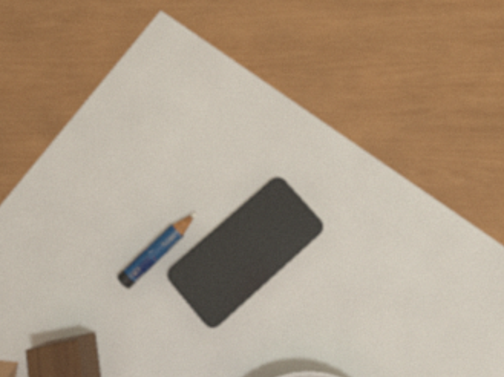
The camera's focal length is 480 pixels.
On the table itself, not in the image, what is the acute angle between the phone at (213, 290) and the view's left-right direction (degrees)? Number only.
41
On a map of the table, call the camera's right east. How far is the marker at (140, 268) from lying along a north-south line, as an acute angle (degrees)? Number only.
49
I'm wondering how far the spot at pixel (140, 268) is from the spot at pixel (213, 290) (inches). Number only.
3
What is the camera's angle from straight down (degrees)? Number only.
8
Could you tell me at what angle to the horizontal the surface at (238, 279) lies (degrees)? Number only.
0
